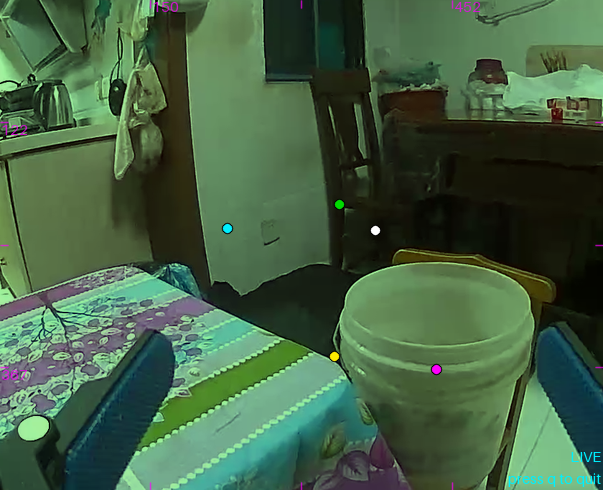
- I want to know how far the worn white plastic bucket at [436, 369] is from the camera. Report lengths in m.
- Approx. 0.42 m.
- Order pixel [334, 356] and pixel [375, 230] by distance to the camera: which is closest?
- Pixel [334, 356].
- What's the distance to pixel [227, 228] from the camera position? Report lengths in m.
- Approx. 1.53 m.
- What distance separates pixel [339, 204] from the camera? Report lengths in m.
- Approx. 1.87 m.
